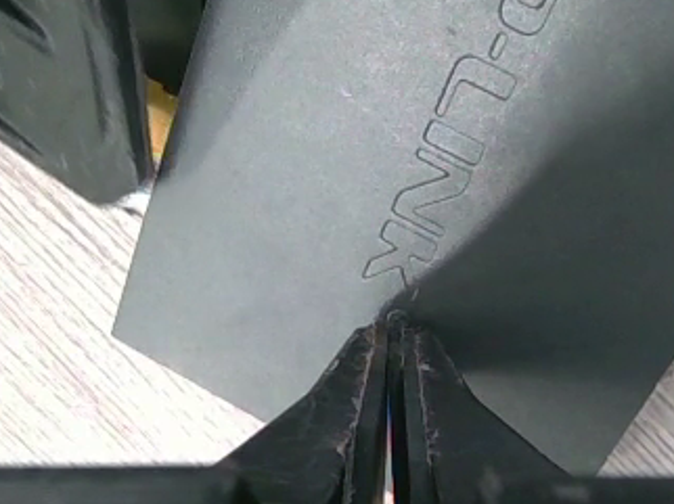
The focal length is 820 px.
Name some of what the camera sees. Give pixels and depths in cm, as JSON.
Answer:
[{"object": "black TP-LINK switch", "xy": [572, 65], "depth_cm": 12.5}]

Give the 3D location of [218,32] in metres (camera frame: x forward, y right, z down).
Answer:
(0.146, -0.021, -0.039)

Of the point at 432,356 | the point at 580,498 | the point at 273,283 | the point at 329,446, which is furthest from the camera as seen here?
the point at 273,283

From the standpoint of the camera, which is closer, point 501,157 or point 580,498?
point 580,498

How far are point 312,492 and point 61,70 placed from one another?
83 mm

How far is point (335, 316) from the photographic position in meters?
0.155

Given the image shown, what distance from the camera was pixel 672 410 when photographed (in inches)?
6.50

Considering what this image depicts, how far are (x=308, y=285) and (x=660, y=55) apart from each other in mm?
74

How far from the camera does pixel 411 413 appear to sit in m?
0.107

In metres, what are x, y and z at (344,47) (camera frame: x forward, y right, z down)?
(0.138, 0.001, -0.034)

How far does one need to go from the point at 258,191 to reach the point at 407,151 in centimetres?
3.0

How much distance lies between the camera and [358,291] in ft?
0.498

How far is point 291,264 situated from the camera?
155mm

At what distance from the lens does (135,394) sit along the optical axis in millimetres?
214

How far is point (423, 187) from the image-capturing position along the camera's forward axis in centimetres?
14.1

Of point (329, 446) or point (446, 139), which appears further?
point (446, 139)

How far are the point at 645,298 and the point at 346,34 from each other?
0.067 metres

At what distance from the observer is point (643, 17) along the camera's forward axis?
0.392 ft
